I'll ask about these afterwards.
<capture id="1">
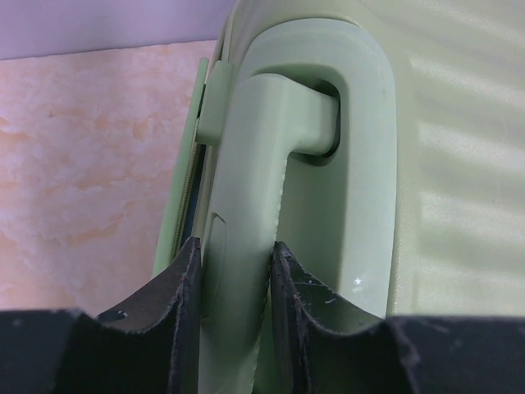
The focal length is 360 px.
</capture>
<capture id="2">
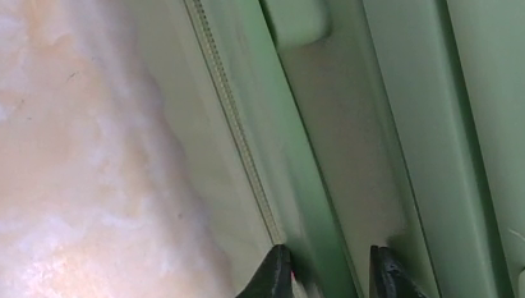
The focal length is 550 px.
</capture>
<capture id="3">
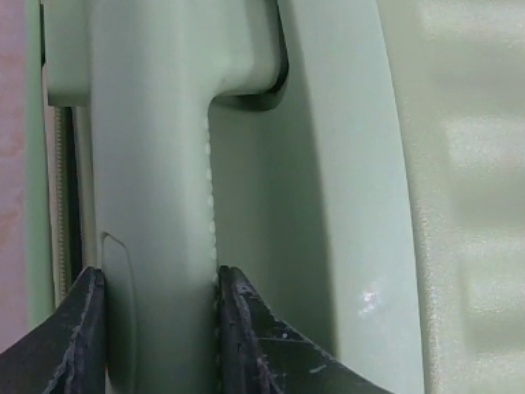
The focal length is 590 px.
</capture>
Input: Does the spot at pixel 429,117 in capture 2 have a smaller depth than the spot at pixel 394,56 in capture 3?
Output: Yes
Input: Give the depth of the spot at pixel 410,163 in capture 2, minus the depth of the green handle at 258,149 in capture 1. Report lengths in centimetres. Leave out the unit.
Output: -2.2
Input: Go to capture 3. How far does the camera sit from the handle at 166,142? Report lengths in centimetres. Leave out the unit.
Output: 12.3
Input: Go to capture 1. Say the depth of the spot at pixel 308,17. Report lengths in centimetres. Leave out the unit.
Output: 14.3
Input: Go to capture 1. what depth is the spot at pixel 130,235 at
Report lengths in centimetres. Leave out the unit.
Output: 34.3
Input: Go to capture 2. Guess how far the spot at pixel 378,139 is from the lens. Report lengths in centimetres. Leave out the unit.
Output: 11.7
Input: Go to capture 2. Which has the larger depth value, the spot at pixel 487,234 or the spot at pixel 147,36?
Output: spot at pixel 147,36
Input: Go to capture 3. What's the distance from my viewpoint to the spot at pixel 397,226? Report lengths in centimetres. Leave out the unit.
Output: 13.1
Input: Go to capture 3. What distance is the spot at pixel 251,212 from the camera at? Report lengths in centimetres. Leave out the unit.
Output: 13.8
